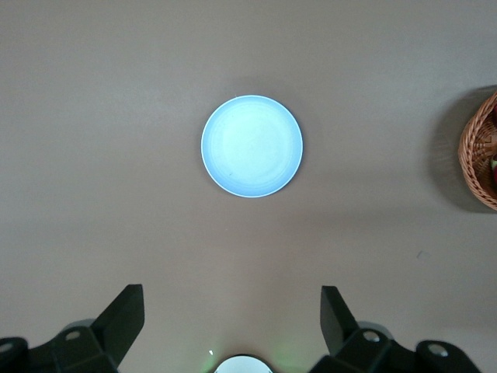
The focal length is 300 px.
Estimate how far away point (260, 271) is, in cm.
65.7
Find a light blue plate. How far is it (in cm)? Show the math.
Pixel: (252, 147)
Edges: (201, 146), (302, 146)
Size in pixels = 302 − 201 = 101 px
Physical size ≈ 19.8 cm
Depth = focal length × physical size ÷ size in pixels = 300 × 19.8 ÷ 101 = 58.8 cm
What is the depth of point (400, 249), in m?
0.634
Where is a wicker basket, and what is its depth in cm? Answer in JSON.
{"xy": [478, 137], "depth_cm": 56.5}
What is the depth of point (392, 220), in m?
0.623
